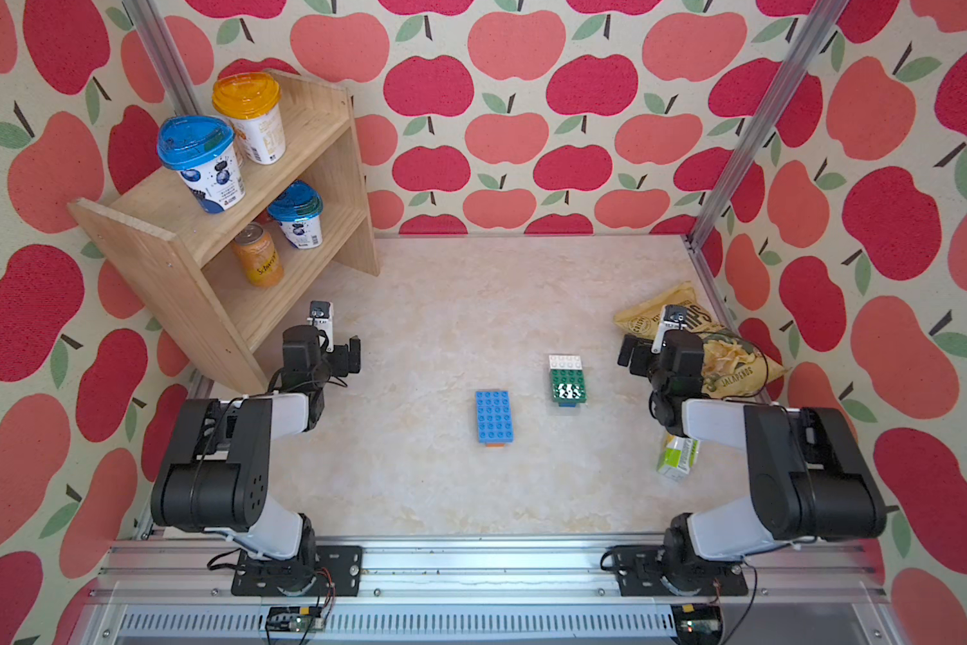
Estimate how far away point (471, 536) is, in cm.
80.3
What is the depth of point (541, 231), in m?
1.27
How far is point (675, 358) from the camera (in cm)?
74.6
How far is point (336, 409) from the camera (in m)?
0.94
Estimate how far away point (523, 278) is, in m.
1.16
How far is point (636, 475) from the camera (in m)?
0.85
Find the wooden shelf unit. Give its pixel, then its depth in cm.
(258, 208), 68.4 cm
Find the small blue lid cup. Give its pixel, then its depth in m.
(298, 208), 0.847 m
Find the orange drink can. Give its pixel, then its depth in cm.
(259, 257), 79.8 cm
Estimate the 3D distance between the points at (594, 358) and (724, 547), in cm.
45.2
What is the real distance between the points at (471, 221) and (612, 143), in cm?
39.1
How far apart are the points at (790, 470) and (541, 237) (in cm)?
81.3
